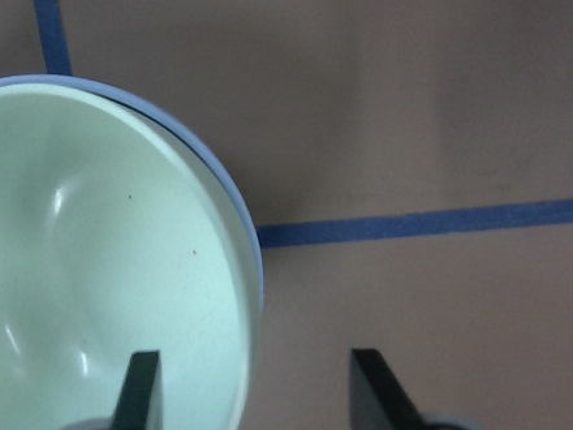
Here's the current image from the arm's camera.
(1) The green bowl seen at 60,239: how far in front of the fingers, along the direction the hand points, in inches?
Solution: 3.0
(2) Determine the lateral and vertical displacement of the end effector required to align it with the green bowl seen at 60,239 in the gripper frame. Measure in inches. Use signs: + is right and down.
Solution: [-2.8, -0.9]
